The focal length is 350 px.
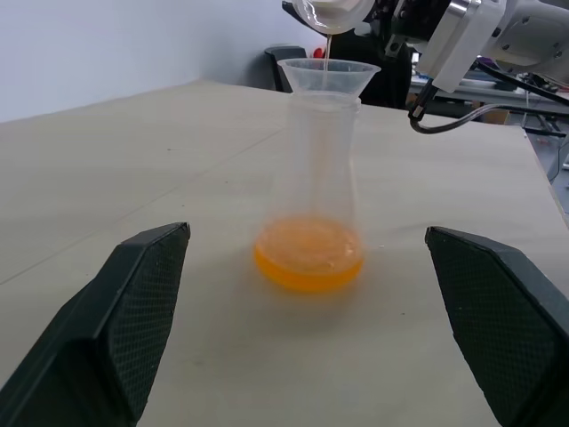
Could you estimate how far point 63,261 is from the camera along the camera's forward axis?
0.26m

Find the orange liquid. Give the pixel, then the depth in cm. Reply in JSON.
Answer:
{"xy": [308, 254], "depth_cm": 25.3}

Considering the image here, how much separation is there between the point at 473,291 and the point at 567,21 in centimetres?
26.0

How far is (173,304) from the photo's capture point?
8.8cm

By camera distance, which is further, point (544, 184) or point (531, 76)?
point (544, 184)

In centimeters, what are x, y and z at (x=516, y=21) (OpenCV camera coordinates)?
(15.4, -12.8, 22.8)

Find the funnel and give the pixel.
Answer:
[328,73]

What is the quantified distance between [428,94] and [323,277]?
0.450 ft

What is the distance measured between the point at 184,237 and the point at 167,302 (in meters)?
0.02

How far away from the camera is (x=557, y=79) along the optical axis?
25.4cm

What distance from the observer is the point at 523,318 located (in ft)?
0.21

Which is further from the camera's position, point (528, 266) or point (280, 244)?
point (280, 244)

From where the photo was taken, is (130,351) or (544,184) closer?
(130,351)

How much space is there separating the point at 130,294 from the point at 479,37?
21.0cm

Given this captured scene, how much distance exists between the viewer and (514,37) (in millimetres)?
236

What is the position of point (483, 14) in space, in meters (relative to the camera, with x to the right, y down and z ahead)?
(0.104, -0.105, 0.180)

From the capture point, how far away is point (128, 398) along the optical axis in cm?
6.3

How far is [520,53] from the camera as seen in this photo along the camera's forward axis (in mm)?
247

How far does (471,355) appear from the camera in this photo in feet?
0.26

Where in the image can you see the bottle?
[311, 178]
